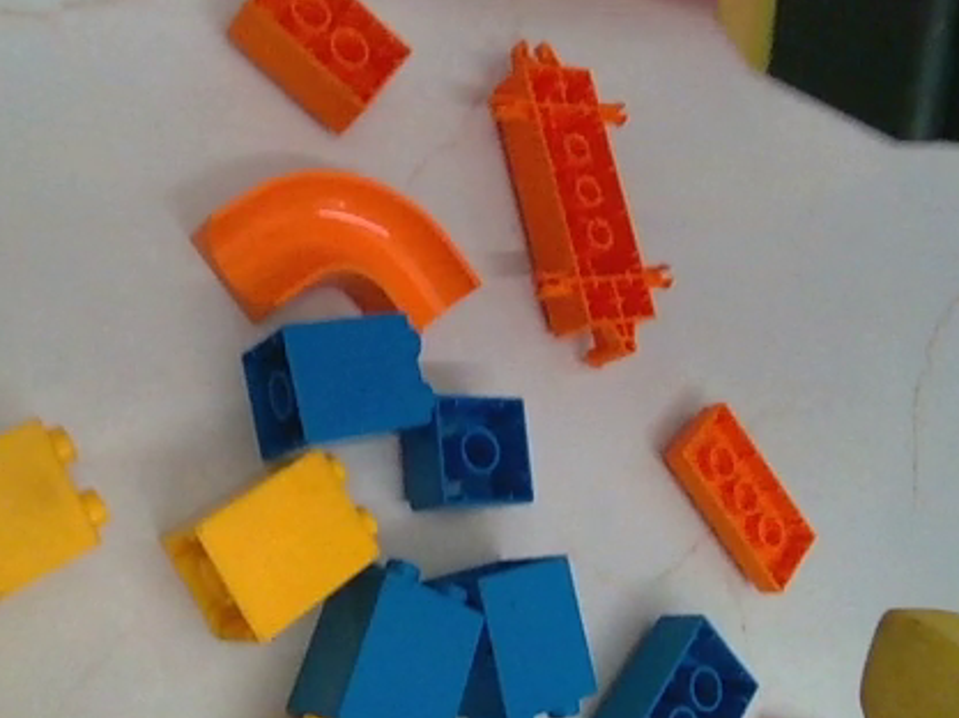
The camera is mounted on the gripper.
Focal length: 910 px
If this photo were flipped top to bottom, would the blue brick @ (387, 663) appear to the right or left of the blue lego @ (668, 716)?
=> left
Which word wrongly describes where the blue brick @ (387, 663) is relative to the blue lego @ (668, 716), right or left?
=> right
